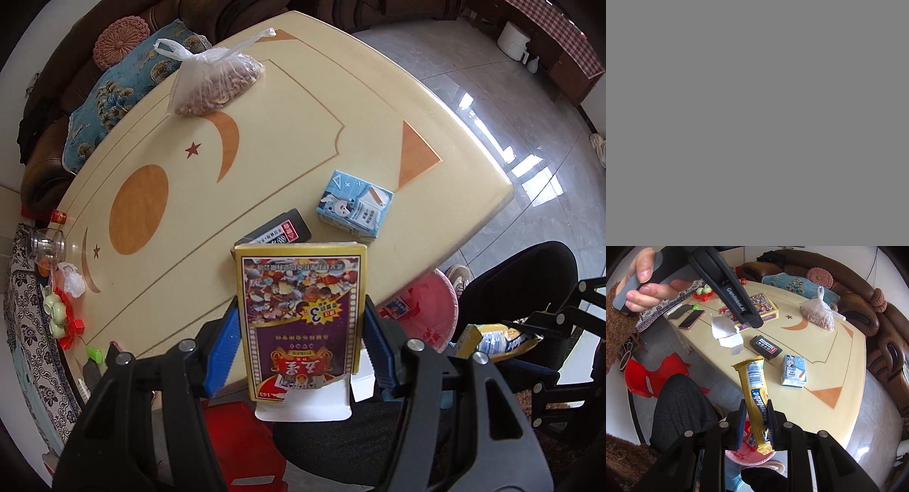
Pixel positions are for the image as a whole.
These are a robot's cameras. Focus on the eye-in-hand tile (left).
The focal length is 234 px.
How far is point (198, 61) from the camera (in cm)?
30.4
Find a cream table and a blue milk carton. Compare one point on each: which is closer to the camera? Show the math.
Cream table: at (283, 125), depth ≈ 36.9 cm
Blue milk carton: at (353, 209), depth ≈ 28.1 cm
Compare the depths: 28.1 < 36.9
Closer: blue milk carton
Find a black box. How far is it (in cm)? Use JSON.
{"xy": [280, 231], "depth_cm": 30.8}
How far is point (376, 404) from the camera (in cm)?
34.7
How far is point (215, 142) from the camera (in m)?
0.39
